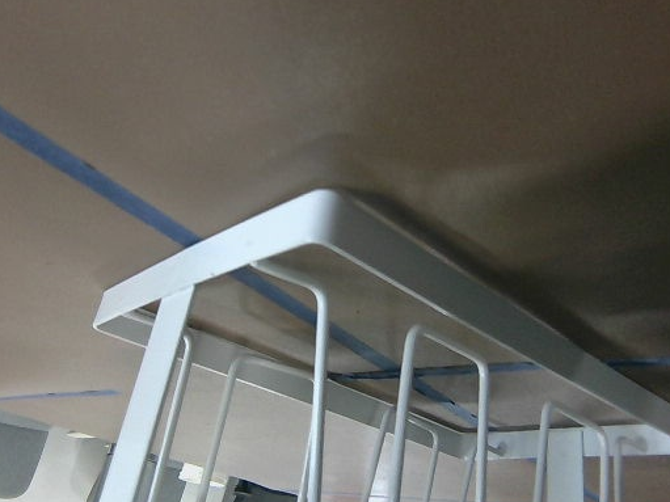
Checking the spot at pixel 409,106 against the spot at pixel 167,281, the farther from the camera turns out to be the spot at pixel 167,281.
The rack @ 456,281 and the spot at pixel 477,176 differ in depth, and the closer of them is the spot at pixel 477,176.
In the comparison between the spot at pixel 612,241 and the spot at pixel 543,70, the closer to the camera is the spot at pixel 543,70.
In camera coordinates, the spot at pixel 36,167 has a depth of 15.9 cm.
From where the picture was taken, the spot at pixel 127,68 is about 12.1 cm away.
